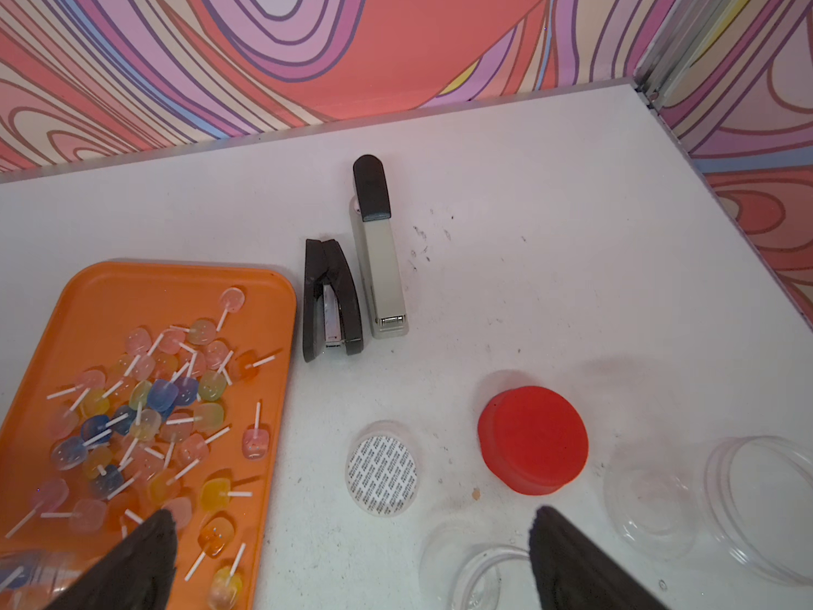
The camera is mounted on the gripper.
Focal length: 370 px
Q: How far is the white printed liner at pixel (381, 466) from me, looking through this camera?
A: 28.1 centimetres.
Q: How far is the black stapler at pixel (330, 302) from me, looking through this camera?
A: 31.6 centimetres.
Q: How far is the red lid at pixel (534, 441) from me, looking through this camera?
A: 25.7 centimetres.
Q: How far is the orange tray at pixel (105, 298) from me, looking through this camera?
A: 34.8 centimetres.
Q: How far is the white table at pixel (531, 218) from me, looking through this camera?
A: 37.4 centimetres.
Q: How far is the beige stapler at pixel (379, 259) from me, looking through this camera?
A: 30.8 centimetres.
